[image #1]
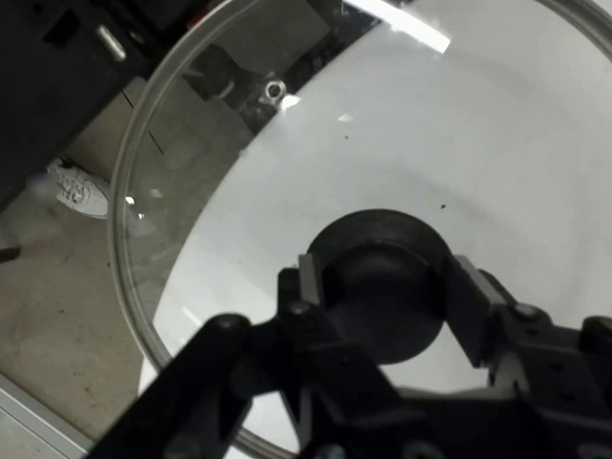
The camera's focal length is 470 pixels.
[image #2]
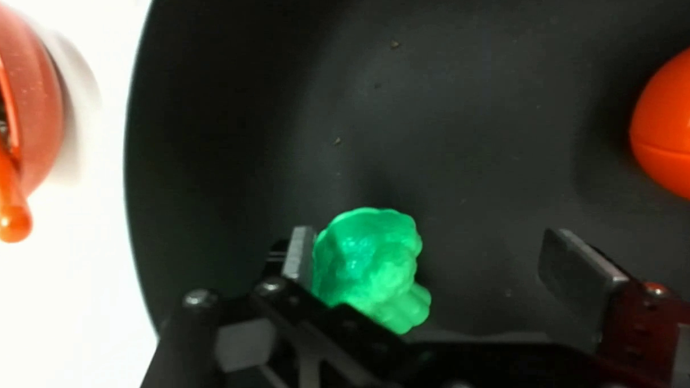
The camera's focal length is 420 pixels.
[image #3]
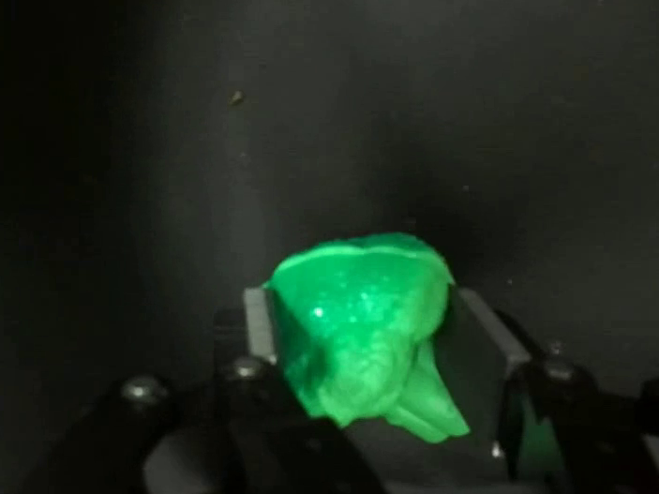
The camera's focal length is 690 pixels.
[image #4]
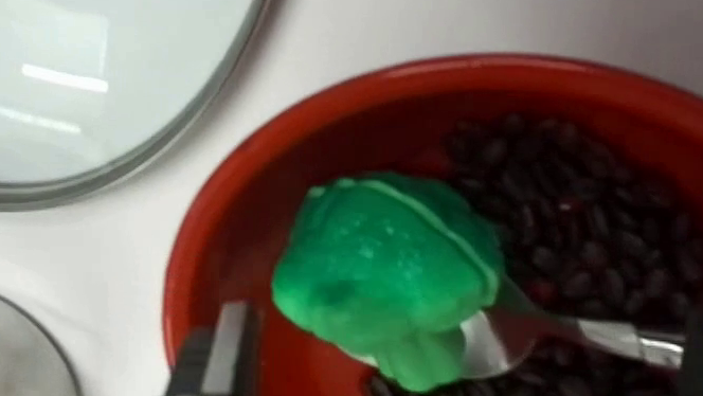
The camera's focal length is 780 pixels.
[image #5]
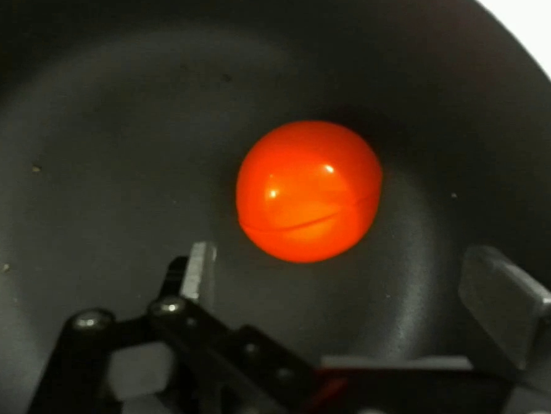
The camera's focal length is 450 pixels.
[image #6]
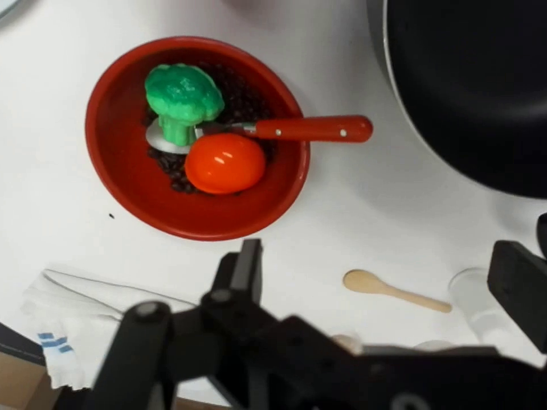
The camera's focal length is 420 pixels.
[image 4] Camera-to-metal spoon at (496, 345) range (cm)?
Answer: 20.3 centimeters
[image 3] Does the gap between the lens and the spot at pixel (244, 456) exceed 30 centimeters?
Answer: no
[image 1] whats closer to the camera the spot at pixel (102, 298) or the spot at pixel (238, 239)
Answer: the spot at pixel (238, 239)
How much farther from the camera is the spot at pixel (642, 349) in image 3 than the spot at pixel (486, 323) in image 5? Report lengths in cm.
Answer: 4.2 centimeters
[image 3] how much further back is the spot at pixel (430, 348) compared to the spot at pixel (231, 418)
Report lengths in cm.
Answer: 6.2 centimeters
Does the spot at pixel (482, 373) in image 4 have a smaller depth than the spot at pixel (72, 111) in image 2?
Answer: yes
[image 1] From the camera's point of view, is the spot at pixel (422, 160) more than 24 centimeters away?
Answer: yes
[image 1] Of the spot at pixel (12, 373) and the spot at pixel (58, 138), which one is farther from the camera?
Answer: the spot at pixel (12, 373)
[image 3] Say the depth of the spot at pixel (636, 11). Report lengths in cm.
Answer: 16.4 centimeters
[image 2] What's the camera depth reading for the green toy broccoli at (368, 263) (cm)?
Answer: 15.8 centimeters
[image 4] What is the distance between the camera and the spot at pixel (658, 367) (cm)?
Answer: 20.7 centimeters
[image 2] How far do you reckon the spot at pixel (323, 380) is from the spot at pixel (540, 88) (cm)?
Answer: 14.6 centimeters
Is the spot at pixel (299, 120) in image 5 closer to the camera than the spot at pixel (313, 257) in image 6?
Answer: yes
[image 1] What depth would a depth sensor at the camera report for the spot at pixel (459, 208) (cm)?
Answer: 30.5 centimeters
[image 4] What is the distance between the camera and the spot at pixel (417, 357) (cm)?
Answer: 19.9 centimeters
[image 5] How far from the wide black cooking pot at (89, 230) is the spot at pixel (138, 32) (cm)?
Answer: 9.6 centimeters
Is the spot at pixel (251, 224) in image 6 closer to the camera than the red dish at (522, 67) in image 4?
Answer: no
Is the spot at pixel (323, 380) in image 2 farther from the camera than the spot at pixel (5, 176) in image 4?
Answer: no
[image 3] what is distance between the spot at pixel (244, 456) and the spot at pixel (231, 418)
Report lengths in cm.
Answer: 0.9 centimeters
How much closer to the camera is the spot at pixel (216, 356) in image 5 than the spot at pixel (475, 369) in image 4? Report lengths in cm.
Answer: 11.7 centimeters
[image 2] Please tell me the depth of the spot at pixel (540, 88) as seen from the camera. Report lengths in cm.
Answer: 17.5 centimeters
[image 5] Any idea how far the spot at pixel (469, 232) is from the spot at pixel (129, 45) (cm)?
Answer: 16.7 centimeters
